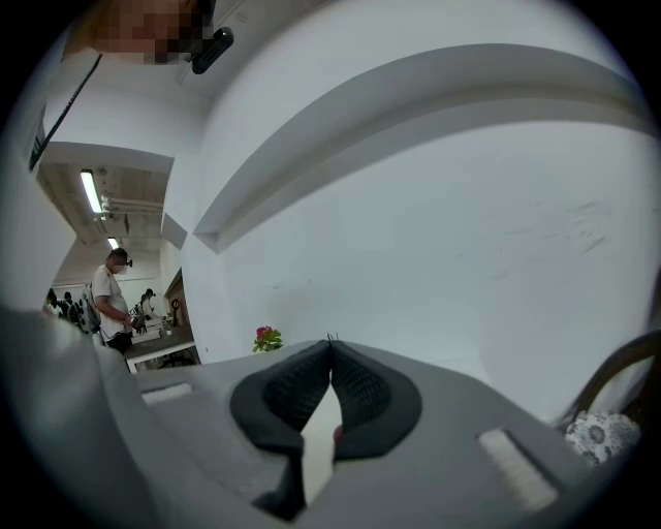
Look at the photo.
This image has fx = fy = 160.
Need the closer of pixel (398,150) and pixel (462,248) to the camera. Pixel (462,248).
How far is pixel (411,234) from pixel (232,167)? 66.3 cm.
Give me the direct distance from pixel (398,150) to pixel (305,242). 40.1 cm.
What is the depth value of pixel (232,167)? 48.7 cm.
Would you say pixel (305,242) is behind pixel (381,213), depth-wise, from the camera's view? Yes.
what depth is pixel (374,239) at 40.5 cm.
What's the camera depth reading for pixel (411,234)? 35.6 cm.
